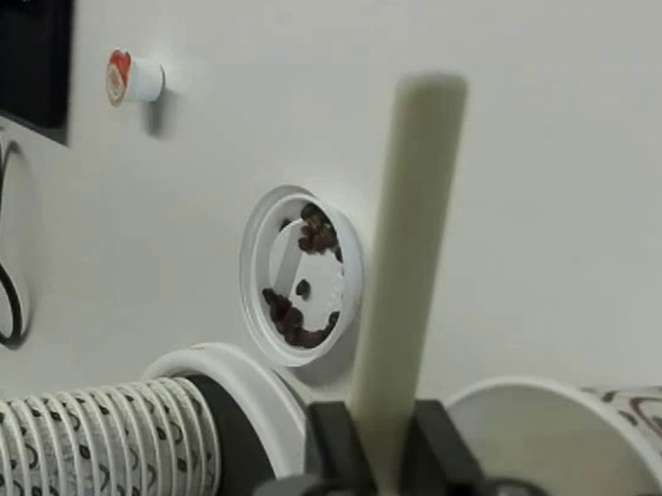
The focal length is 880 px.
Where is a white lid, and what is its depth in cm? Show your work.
Pixel: (303, 260)
Opposite edges: (301, 188), (301, 366)
Apparent size = 366 − 188 = 178 px
True size ≈ 9.5 cm
Depth = focal length × true size / apparent size = 880 × 9.5 / 178 = 47.0 cm
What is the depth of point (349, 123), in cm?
43.2
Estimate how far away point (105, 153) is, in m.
0.692
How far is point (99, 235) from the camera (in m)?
0.720
